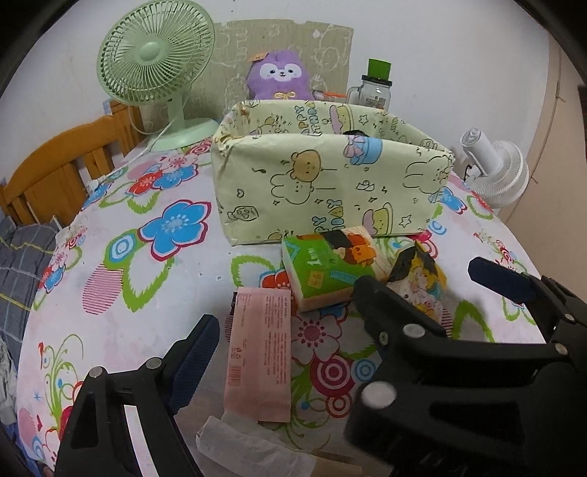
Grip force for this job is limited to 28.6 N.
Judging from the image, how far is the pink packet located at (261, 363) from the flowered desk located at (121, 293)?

14.2 centimeters.

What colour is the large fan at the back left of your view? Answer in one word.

Green

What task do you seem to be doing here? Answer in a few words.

Picking up items from a table

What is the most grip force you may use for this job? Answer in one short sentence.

The most grip force I may use is 28.6 N.

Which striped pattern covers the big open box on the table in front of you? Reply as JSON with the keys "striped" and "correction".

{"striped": false, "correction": "The big open box is covered in cartoon drawings, not stripes."}

